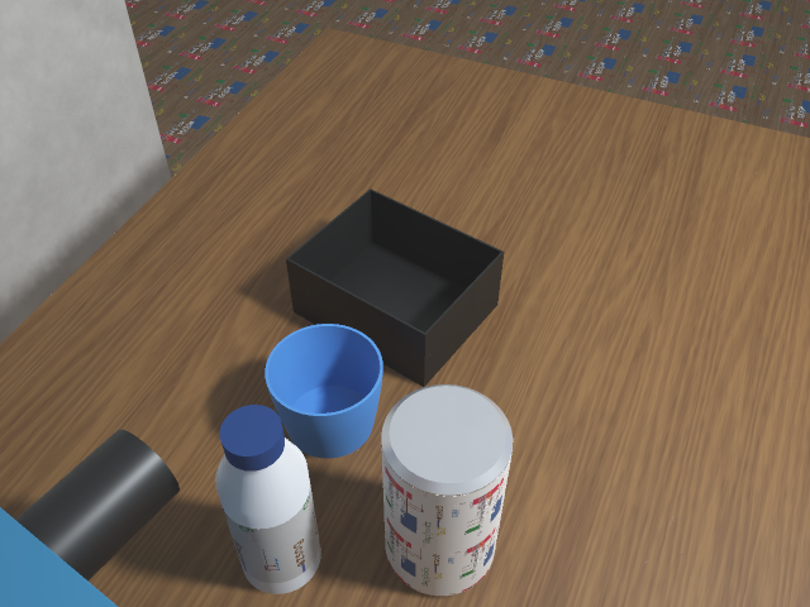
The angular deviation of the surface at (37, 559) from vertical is 90°.
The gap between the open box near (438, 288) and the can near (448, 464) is 8.8 centimetres.
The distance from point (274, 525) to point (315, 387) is 16.5 centimetres.
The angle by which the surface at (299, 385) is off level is 81°.
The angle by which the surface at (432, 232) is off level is 90°.
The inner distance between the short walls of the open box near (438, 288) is 12.0 centimetres.
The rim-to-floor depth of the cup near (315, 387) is 5.5 centimetres.
